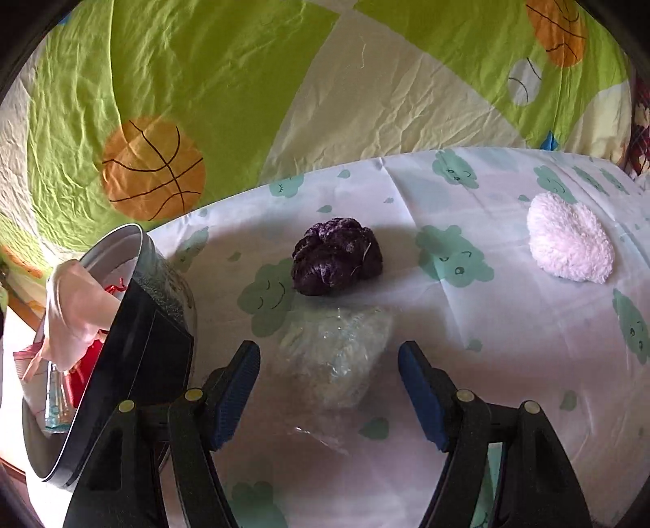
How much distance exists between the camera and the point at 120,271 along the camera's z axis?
0.225m

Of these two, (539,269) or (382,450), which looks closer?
(382,450)

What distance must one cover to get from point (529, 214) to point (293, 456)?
8.44 inches

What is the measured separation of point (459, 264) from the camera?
14.3 centimetres

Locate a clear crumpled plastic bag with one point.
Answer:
(337, 358)

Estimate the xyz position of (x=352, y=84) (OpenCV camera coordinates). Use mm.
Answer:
(24, -192, 190)

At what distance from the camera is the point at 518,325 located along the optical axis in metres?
0.107

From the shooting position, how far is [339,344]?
131mm

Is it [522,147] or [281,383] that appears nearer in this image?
[281,383]

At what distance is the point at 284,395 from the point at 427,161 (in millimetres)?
251

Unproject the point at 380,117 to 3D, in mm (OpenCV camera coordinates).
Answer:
(57, -173, 222)

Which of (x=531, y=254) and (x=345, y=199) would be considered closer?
(x=531, y=254)

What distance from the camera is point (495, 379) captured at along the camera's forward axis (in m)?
0.096

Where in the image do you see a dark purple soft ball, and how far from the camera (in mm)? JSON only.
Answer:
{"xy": [337, 256], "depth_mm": 133}

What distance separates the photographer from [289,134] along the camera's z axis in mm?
231

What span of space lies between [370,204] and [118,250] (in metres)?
0.278

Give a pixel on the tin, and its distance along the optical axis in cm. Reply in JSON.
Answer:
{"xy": [134, 325], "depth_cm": 10.2}

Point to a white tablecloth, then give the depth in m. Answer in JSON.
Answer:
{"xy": [467, 203], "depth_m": 0.180}

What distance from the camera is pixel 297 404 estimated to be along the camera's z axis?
116mm

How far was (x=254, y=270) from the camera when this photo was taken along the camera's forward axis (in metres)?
0.188

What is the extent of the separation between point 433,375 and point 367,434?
4.4cm

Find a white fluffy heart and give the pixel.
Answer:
(569, 248)
